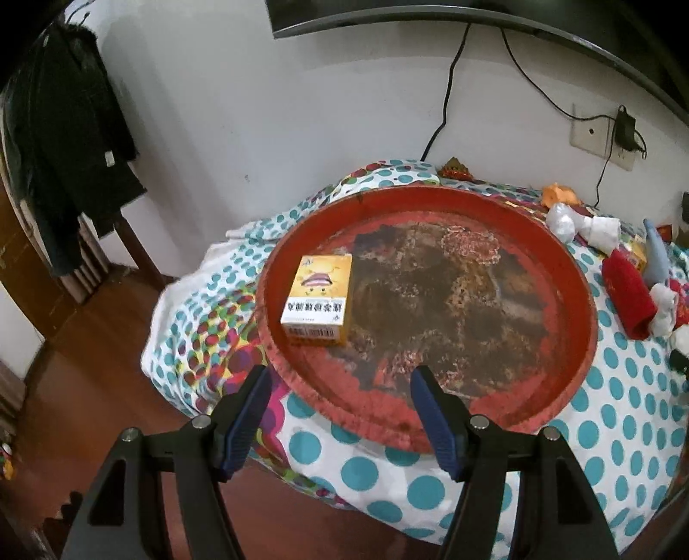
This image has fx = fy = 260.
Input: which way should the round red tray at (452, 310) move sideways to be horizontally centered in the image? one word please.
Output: Left.
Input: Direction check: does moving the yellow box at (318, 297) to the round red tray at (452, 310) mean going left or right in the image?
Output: Right.
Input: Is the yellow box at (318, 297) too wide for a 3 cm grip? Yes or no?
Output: Yes.
